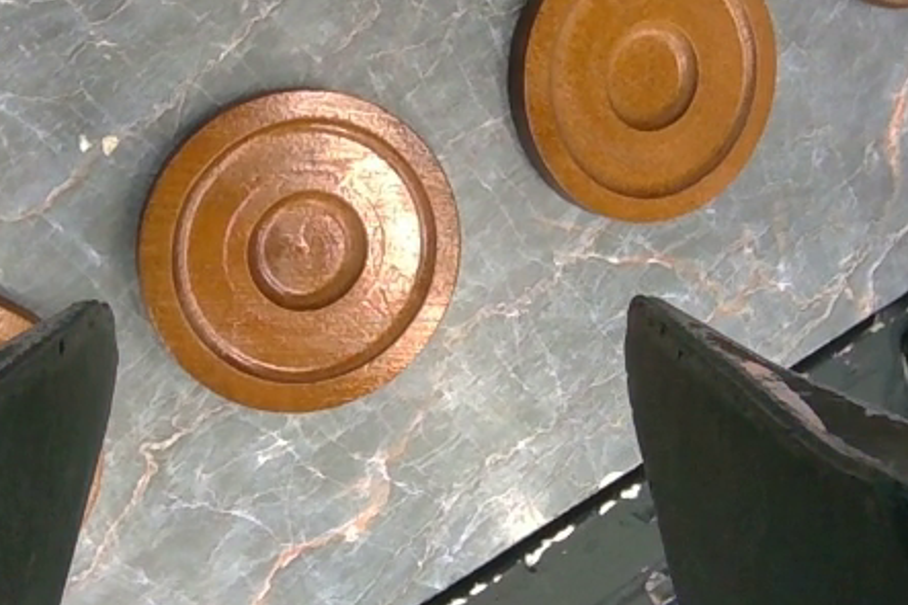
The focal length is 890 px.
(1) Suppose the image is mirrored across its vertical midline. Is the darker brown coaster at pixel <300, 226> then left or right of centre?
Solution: Right.
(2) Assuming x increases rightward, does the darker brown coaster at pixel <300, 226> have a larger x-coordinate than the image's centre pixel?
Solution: No.
